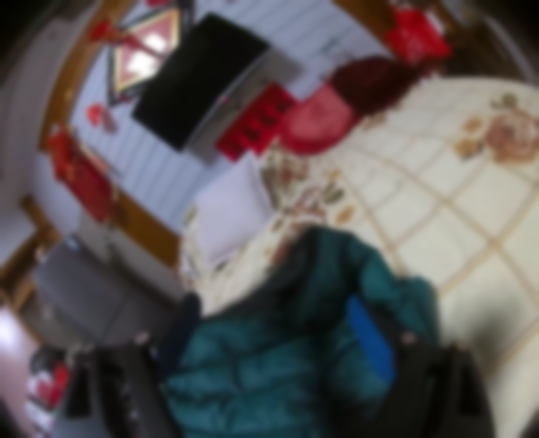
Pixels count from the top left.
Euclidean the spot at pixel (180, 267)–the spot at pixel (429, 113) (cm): 126.6
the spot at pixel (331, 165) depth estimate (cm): 59.8
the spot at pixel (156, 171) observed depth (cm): 112.8
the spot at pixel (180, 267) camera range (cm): 109.7
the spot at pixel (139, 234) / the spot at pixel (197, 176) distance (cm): 67.7
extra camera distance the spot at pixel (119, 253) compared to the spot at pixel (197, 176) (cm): 35.4
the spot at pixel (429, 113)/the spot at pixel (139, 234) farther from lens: spot at pixel (139, 234)
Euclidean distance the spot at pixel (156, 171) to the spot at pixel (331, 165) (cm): 107.6
